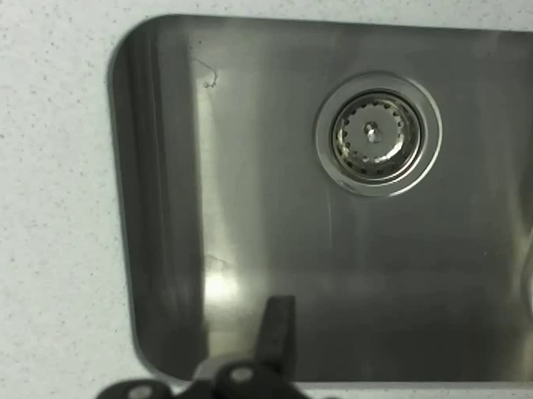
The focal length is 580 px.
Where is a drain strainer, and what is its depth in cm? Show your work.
Pixel: (379, 123)
Endpoints: (315, 134), (440, 134)
Size in the image = 440 - 315 = 125 px
True size: about 11.6 cm
Distance = focal length * true size / size in the image = 580 * 11.6 / 125 = 53.8 cm
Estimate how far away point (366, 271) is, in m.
0.587
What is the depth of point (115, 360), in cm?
42.4
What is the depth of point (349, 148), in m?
0.549
